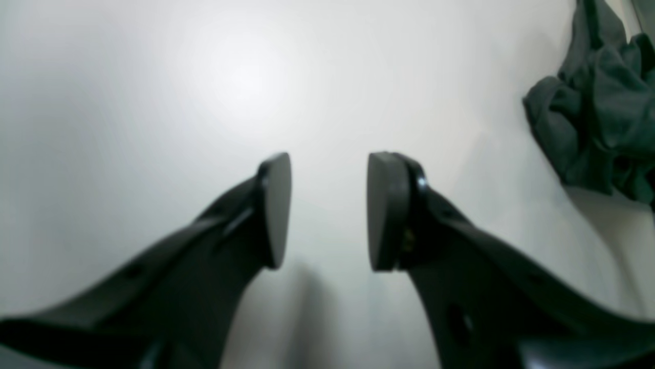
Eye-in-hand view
Point (459,46) or point (633,28): which one is nearer the camera?
Point (459,46).
i need the depth for point (612,97)
Measure in centimeters.
24.7 centimeters.
How far does the camera sit from point (494,195)? Measure in centimeters.
24.3 centimeters.
What's the camera's distance to point (349,224)? Measure in centimeters.
18.9 centimeters.
Depth to point (568,61), please. Measure in centimeters.
31.3 centimeters.
